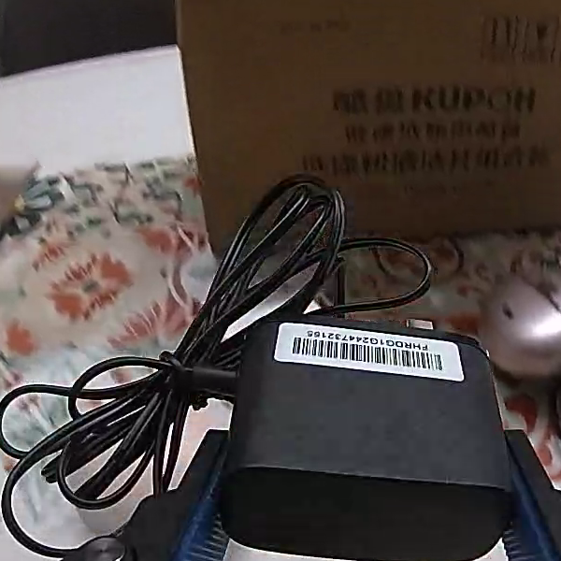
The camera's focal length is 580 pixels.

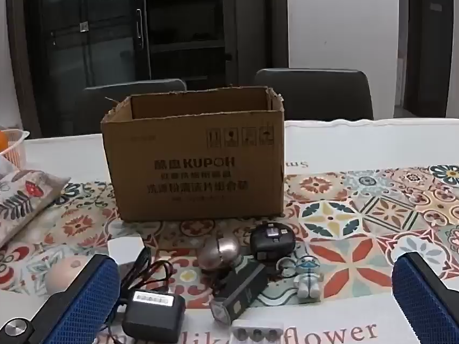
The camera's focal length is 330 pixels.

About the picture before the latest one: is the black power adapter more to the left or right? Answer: right
